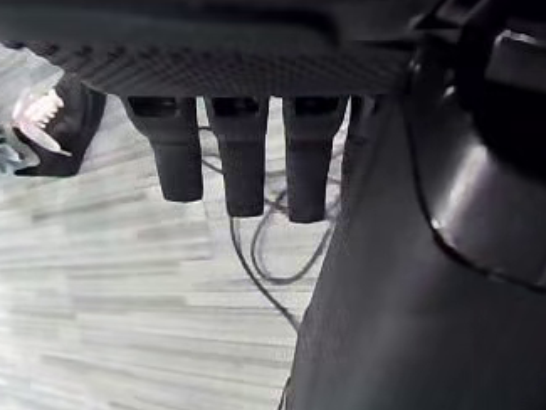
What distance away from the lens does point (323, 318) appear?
80 mm

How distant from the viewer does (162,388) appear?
98.6 cm

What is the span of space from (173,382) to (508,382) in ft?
3.20

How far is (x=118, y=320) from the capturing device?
3.494ft

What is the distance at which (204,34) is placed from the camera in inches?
2.45

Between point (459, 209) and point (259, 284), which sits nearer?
point (459, 209)

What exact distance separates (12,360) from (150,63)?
5.338 feet

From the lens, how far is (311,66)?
0.07 meters

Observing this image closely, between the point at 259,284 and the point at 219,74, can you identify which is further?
the point at 259,284

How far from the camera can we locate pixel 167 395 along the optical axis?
3.213 feet

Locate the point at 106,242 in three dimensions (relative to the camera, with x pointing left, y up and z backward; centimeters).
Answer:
(33.5, -8.1, -105.9)

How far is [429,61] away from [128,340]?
3.533 ft

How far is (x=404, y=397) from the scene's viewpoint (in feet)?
0.23

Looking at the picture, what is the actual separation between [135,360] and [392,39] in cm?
107.3

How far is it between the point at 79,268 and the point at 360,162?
3.801 ft

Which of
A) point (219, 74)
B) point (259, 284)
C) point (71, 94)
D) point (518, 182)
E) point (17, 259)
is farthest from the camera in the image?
point (17, 259)

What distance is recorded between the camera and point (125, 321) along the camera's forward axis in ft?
3.43

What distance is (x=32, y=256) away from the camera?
50.80 inches

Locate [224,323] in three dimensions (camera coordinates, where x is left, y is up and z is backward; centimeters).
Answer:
(8.3, -20.2, -85.0)

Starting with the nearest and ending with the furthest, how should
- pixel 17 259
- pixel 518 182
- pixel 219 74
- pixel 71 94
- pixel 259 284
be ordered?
1. pixel 518 182
2. pixel 219 74
3. pixel 259 284
4. pixel 71 94
5. pixel 17 259

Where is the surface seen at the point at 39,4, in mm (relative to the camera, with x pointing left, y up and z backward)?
(24, 21, -58)

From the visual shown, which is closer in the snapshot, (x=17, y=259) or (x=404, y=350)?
(x=404, y=350)
